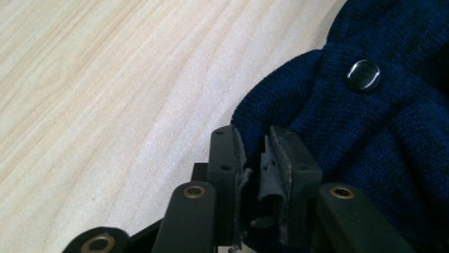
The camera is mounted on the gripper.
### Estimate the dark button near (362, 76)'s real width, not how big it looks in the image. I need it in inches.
0.4 inches.

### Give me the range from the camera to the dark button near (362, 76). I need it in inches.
3.6 inches.

